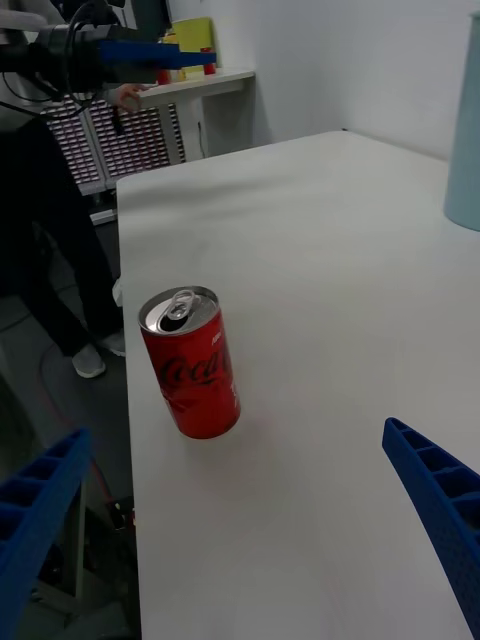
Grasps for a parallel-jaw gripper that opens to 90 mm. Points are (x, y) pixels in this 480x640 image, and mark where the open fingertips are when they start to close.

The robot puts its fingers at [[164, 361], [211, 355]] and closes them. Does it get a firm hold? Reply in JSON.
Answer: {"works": false, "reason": "too_narrow"}

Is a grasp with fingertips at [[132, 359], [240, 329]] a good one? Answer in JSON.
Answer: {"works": true}

